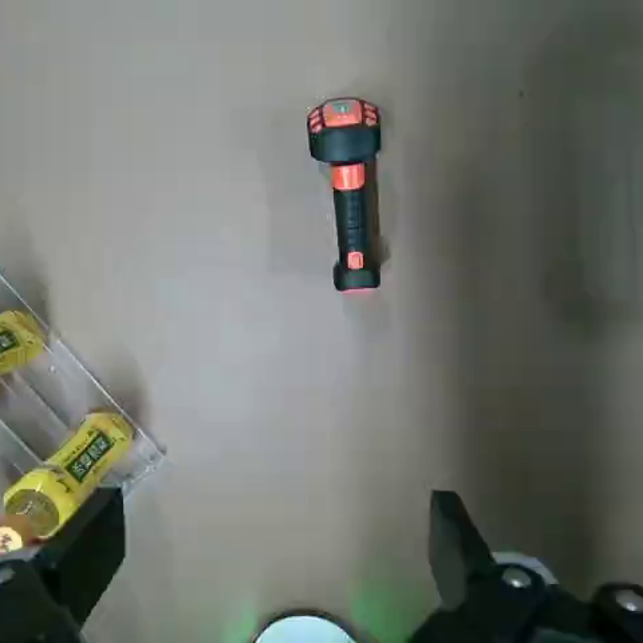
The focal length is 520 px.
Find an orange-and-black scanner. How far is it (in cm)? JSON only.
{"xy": [342, 123], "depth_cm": 47.8}
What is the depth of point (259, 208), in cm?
57.4
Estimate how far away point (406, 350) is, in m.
0.60
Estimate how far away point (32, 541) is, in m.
0.47
